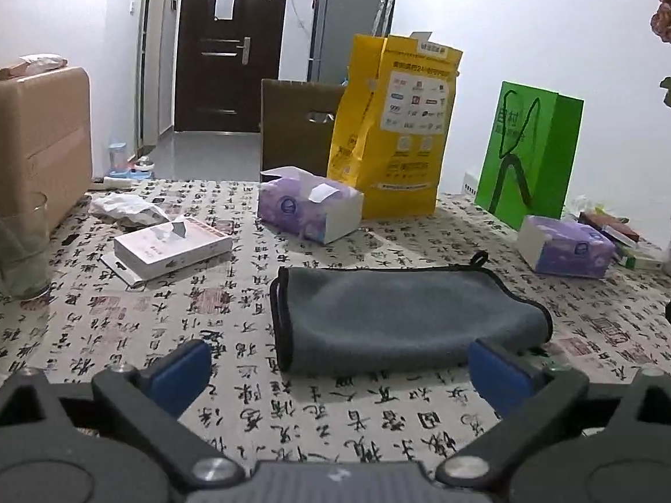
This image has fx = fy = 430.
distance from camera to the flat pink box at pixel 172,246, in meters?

0.508 m

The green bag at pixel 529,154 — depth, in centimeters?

73.4 cm

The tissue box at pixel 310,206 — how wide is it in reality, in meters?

0.094 m

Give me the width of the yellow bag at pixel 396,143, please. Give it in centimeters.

19.2 cm

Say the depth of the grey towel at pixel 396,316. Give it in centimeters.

44.1 cm

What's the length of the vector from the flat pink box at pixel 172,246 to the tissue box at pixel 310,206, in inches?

7.8 in

